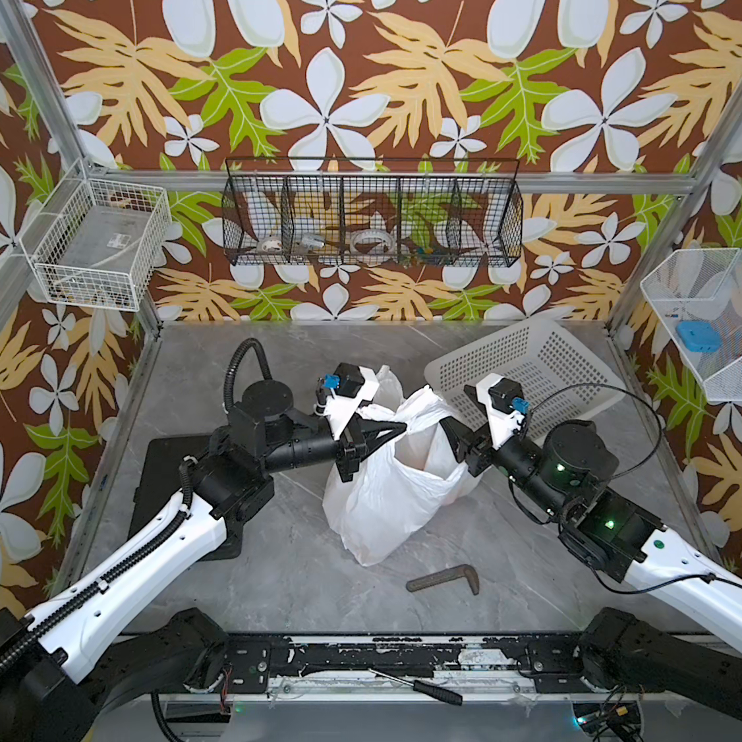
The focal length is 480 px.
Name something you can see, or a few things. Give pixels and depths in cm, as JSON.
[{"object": "blue object in basket", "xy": [698, 336], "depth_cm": 84.1}, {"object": "black wire basket", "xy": [310, 210], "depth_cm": 100.8}, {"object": "black base mounting rail", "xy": [560, 654], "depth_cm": 76.9}]
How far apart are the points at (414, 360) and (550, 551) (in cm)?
49.6
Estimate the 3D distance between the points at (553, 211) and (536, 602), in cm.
76.6
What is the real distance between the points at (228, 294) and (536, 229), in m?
0.736
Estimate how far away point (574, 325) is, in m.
1.256
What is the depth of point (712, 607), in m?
0.465
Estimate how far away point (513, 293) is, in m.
1.199
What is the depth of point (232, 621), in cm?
80.0
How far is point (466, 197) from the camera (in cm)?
96.3
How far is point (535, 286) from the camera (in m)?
1.186
